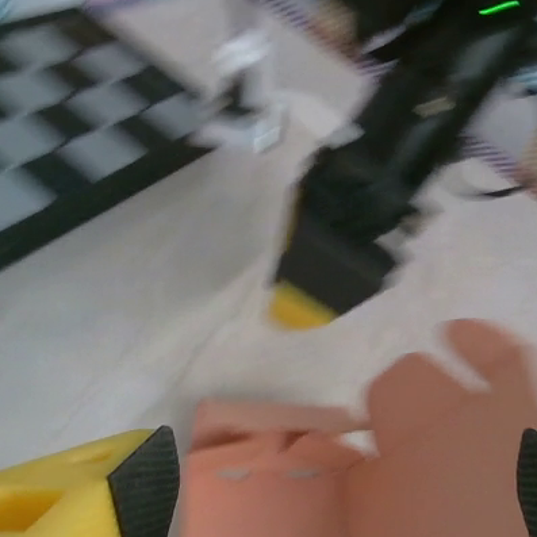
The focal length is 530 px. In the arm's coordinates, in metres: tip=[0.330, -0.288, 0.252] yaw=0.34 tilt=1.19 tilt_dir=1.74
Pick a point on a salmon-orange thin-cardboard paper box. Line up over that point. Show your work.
Salmon-orange thin-cardboard paper box: pixel (284, 502)
Spot straight below the gripper: below the image
Offset right in the image: about 0.064 m
Offset up in the image: about 0.062 m
Image right, in the arm's axes = (cos(yaw), sin(yaw)) = (cos(0.34), sin(0.34)) = (0.943, 0.333)
Image up, in the arm's axes = (-sin(yaw), cos(yaw)) = (-0.333, 0.943)
Move = offset right * image right + offset up * image up = 0.064 * (0.943, 0.333) + 0.062 * (-0.333, 0.943) = (0.040, 0.080) m
Target = tip + move = (0.330, -0.288) + (0.040, 0.080) = (0.370, -0.208) m
Distance to move = sqrt(0.040^2 + 0.080^2) = 0.089 m
Already lined up (within 0.02 m)? 0.089 >= 0.02, so no
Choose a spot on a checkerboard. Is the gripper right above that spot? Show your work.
Checkerboard: pixel (49, 121)
Spot straight below the gripper: below the image
Offset right in the image: about -0.147 m
Offset up in the image: about 0.297 m
Image right, in the arm's axes = (cos(yaw), sin(yaw)) = (cos(0.34), sin(0.34)) = (0.943, 0.333)
Image up, in the arm's axes = (-sin(yaw), cos(yaw)) = (-0.333, 0.943)
Move = offset right * image right + offset up * image up = -0.147 * (0.943, 0.333) + 0.297 * (-0.333, 0.943) = (-0.238, 0.231) m
Target = tip + move = (0.330, -0.288) + (-0.238, 0.231) = (0.092, -0.057) m
Distance to move = sqrt((-0.238)^2 + 0.231^2) = 0.332 m
Lined up (within 0.02 m)? 0.332 >= 0.02, so no
